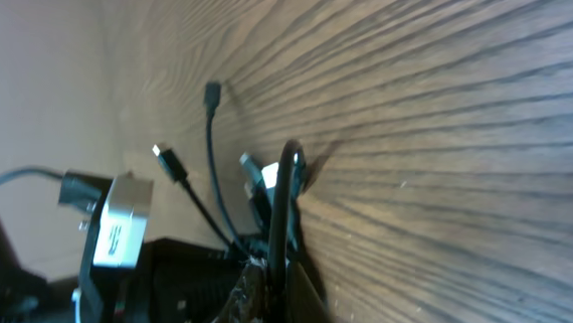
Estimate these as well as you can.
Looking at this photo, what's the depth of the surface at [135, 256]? 19.2 cm.
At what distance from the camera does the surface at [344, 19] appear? 15.5 cm.
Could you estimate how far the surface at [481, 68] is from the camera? 10.9 cm.
